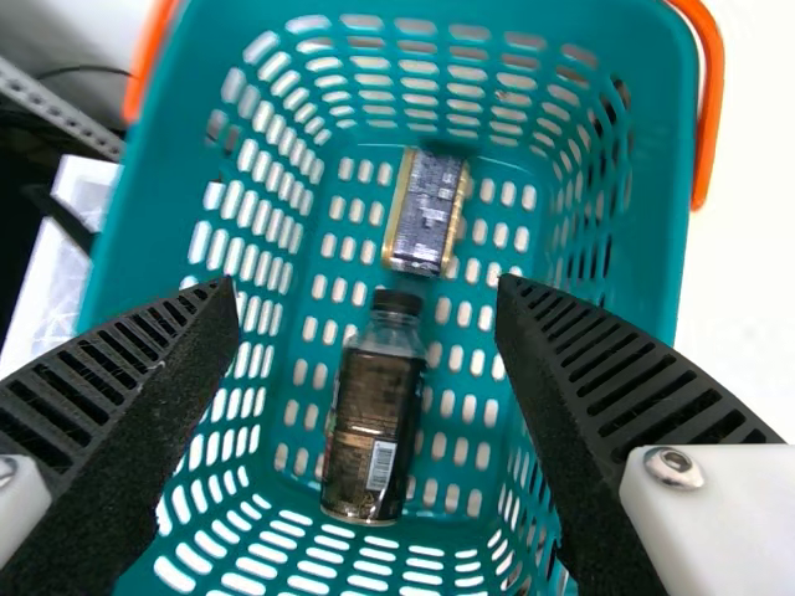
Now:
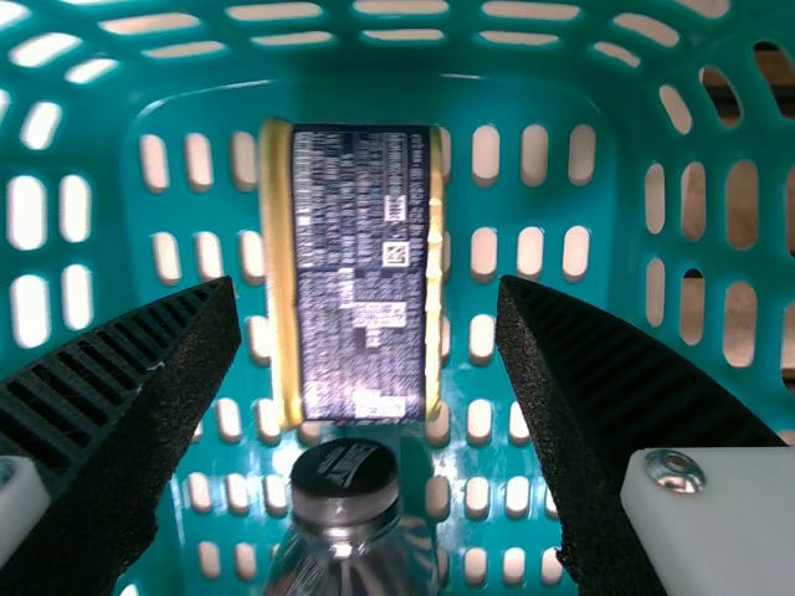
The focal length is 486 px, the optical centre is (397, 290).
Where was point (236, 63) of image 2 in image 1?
[395, 134]
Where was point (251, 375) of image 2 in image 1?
[357, 268]
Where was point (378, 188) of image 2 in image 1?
[442, 169]
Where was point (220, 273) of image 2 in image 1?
[359, 218]
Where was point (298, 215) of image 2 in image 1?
[413, 173]
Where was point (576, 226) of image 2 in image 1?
[522, 226]
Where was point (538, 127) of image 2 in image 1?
[510, 182]
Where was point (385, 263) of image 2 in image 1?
[439, 195]
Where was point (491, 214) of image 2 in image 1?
[485, 214]
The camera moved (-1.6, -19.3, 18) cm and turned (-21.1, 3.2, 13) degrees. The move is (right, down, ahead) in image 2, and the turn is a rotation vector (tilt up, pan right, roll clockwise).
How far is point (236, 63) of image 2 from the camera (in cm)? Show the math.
Match in image 1: (395, 134)
Lens distortion: small
With the camera's turn undone = (395, 134) rotated by (21.1, -3.2, -13) degrees = (298, -92)
Parallax in y = -92 - 63 = -155 px
Pixels from centre = -92 - 290 = -382 px
Depth = (focal length × move down - pixels from centre × move ahead) / parallax = (486 × (-19.3) - (-382) × 18) / (-155) = (-9379.8 - (-6876)) / (-155) = -2503.8 / (-155) = 16.2 cm
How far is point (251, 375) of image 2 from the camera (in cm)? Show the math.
Match in image 1: (357, 268)
Lens distortion: small
With the camera's turn undone = (357, 268) rotated by (21.1, -3.2, -13) degrees = (299, 92)
Parallax in y = 92 - 375 = -283 px
Pixels from centre = 92 - 290 = -198 px
Depth = (focal length × move down - pixels from centre × move ahead) / parallax = (486 × (-19.3) - (-198) × 18) / (-283) = (-9379.8 - (-3564)) / (-283) = -5815.8 / (-283) = 20.6 cm
